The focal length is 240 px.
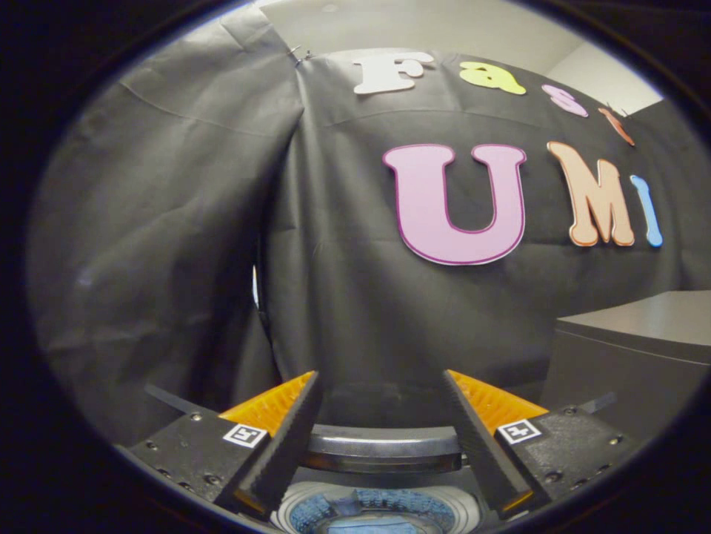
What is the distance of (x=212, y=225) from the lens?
0.329 meters

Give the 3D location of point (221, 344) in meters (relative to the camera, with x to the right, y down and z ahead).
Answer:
(-0.235, 0.147, 0.354)

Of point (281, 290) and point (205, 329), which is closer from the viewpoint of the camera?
point (205, 329)

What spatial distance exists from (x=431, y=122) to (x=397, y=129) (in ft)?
0.263

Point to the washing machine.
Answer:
[381,503]

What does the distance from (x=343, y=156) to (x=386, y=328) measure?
0.429 m

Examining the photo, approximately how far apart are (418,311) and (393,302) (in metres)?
0.050

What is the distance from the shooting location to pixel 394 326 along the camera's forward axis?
446 millimetres

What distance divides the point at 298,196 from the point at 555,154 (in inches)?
22.42

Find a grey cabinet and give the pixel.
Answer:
(640, 356)

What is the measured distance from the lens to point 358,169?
0.482 meters

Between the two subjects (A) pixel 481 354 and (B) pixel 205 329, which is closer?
(B) pixel 205 329

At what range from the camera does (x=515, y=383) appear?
38.5 cm

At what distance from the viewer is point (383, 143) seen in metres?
0.472

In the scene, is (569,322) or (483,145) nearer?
(569,322)

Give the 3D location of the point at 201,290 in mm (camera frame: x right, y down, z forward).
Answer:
(-238, 37, 318)

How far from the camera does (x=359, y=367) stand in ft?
1.487

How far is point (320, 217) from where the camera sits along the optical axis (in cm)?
47.5

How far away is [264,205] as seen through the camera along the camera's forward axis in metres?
0.451
